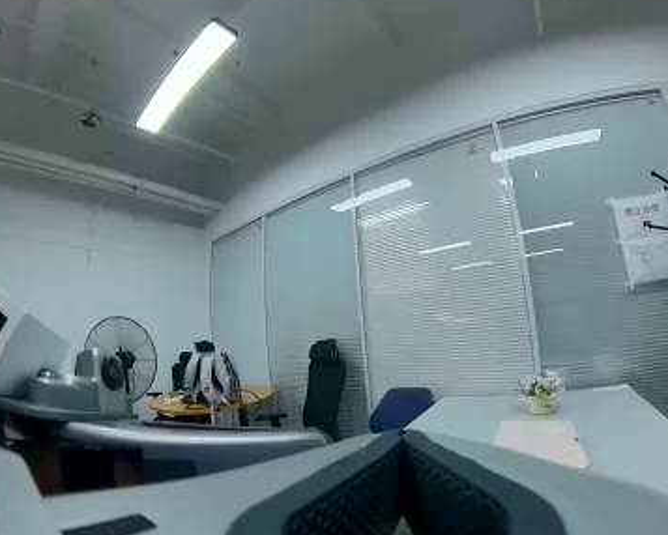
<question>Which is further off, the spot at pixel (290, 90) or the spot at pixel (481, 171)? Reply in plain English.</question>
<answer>The spot at pixel (290, 90) is farther.</answer>
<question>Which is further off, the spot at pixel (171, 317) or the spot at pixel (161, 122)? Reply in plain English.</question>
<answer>The spot at pixel (171, 317) is farther.</answer>
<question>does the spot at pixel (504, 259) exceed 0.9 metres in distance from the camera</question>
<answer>Yes.</answer>
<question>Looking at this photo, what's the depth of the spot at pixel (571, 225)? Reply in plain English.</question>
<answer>Maybe 1.13 metres.</answer>
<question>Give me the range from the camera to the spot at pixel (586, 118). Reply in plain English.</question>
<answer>Its depth is about 1.11 metres.</answer>
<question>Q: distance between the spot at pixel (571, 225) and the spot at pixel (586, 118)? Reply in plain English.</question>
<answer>Around 0.68 metres, point to point.</answer>
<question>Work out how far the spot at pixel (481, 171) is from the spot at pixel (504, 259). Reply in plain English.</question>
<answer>Just about 0.57 metres.</answer>
